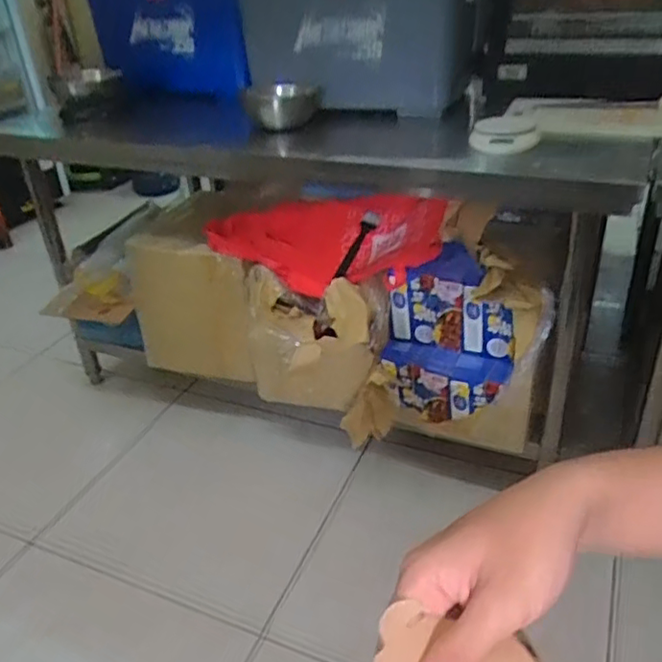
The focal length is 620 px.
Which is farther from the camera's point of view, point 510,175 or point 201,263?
point 201,263

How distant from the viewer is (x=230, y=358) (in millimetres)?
1601

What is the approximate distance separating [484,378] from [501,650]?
3.172ft

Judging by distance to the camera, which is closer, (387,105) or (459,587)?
(459,587)

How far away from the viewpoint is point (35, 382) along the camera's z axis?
203.4 centimetres

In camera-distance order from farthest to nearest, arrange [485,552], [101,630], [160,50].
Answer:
1. [160,50]
2. [101,630]
3. [485,552]

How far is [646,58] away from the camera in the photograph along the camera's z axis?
3.737 ft

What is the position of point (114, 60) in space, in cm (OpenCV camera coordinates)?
(-61.4, -76.7, 175.8)

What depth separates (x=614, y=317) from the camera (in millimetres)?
2300

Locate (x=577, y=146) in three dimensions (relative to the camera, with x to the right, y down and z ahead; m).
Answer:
(0.486, -0.365, 1.223)

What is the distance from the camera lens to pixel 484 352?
1.309 m

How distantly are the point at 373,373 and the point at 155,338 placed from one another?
621mm

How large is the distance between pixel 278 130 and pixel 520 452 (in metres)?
0.885

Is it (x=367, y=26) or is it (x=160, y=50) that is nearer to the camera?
(x=367, y=26)

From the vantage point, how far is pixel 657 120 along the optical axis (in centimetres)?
115.8

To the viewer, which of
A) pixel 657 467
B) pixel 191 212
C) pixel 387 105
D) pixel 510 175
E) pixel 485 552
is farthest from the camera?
pixel 191 212

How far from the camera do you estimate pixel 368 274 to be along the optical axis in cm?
141.6

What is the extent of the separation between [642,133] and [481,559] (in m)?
1.109

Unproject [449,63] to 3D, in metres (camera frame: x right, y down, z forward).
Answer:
(0.231, -0.521, 1.207)

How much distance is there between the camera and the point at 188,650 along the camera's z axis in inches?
45.89

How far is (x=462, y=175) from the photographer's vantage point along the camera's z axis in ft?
3.484

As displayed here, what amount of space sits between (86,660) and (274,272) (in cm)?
85.1

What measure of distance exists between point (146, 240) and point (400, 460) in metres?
0.859
